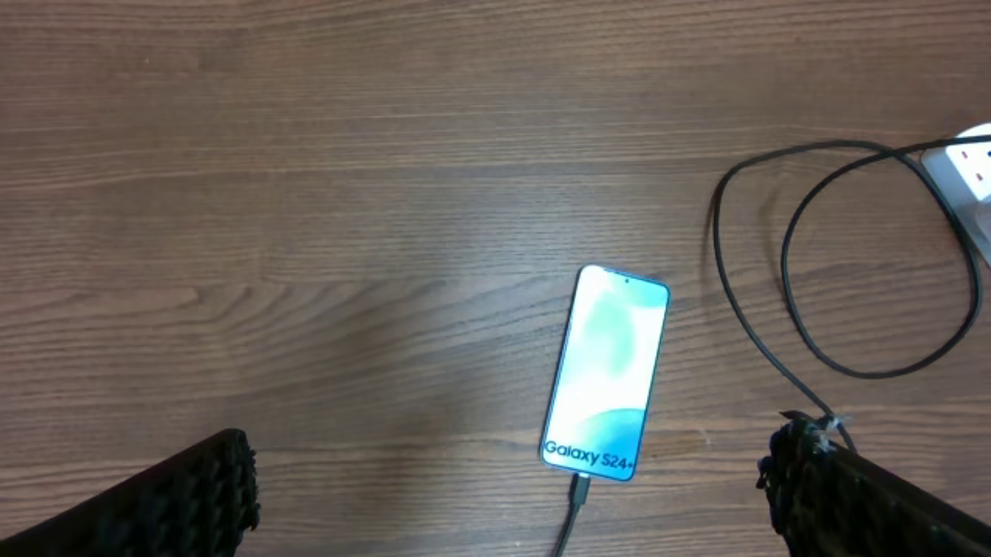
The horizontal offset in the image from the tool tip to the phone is 8.9 centimeters to the right.
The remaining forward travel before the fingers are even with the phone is 25.8 centimeters.
